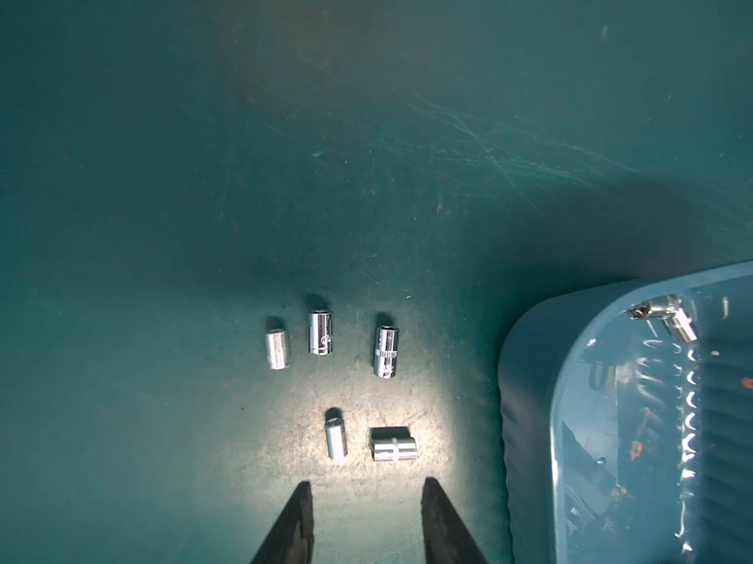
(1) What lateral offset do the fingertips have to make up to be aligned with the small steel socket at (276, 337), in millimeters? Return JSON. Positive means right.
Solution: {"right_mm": -48}
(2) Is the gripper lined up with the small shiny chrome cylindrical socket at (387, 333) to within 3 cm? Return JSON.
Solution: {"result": true}
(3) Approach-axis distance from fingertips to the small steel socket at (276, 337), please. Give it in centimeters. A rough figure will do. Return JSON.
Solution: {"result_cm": 7}
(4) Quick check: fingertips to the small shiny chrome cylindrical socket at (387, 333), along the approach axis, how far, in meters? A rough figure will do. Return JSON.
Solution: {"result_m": 0.08}
